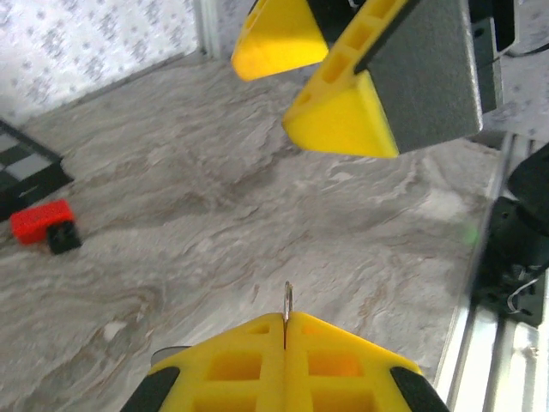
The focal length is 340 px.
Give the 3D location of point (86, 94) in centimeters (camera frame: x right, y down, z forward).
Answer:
(-38.9, -22.6, 67.3)

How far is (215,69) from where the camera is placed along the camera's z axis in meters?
0.771

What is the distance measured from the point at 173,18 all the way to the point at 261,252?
0.662 m

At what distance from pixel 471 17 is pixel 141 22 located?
2.576 feet

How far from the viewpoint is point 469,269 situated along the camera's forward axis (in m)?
0.409

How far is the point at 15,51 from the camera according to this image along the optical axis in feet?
1.794

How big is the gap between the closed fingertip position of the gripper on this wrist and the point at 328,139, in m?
0.066

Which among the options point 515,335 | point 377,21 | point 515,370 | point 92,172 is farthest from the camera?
point 92,172

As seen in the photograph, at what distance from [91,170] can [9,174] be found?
0.100 m

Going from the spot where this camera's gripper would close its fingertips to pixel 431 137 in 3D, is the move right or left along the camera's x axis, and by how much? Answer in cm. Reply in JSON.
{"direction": "right", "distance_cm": 5.1}

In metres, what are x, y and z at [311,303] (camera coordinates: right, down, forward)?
(0.036, 0.106, 0.367)

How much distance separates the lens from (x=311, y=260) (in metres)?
0.408

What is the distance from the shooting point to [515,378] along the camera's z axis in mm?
320

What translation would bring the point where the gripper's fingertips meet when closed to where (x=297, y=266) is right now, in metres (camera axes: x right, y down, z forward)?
(0.021, 0.036, 0.308)

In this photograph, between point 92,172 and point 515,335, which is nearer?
point 515,335

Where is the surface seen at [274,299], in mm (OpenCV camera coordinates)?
(-5, 102, 369)

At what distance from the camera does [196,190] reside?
48.5cm

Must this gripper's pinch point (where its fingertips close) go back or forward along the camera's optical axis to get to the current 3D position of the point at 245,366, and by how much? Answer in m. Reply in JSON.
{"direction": "back", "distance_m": 0.021}

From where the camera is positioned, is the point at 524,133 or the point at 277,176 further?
the point at 524,133

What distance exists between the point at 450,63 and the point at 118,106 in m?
0.660

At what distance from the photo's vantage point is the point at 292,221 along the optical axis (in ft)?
1.475

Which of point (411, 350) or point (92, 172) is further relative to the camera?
point (92, 172)

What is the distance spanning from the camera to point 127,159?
528 millimetres

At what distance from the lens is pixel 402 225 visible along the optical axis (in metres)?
0.455

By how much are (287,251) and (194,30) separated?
0.706 meters

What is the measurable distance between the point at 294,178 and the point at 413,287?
0.228 m

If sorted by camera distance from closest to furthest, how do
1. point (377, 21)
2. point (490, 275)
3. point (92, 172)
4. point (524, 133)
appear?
point (377, 21) → point (490, 275) → point (92, 172) → point (524, 133)
